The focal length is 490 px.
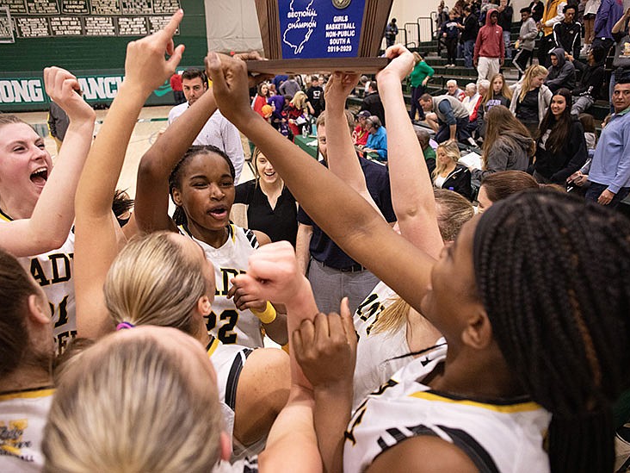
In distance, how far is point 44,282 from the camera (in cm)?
158

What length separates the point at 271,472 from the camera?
0.87m

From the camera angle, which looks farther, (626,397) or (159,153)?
(626,397)

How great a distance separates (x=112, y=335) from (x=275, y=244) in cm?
43

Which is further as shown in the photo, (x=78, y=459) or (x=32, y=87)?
(x=32, y=87)

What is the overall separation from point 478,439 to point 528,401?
0.13 m

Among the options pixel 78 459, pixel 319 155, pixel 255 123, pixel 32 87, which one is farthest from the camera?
pixel 32 87

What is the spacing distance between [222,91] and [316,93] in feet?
36.7

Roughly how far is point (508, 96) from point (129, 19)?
600 inches

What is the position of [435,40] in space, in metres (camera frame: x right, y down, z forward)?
(4.33, -7.05, 17.60)

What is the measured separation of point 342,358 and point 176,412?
1.37 feet

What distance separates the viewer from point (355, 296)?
2.77 m

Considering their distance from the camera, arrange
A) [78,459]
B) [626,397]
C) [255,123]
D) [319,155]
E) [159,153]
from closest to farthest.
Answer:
[78,459] < [255,123] < [159,153] < [626,397] < [319,155]

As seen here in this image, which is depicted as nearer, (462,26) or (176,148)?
(176,148)

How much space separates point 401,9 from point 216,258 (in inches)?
846

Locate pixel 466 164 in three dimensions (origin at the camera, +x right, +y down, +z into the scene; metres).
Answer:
(1.72, -0.82, 5.53)

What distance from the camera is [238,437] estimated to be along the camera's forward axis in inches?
45.8

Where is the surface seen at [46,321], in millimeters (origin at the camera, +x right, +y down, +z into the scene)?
(-543, 172, 981)

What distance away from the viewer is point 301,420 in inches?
39.6

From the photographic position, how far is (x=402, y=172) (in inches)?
57.4

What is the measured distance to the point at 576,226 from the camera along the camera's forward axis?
703mm

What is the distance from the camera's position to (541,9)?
11.4m

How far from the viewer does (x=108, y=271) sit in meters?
1.07
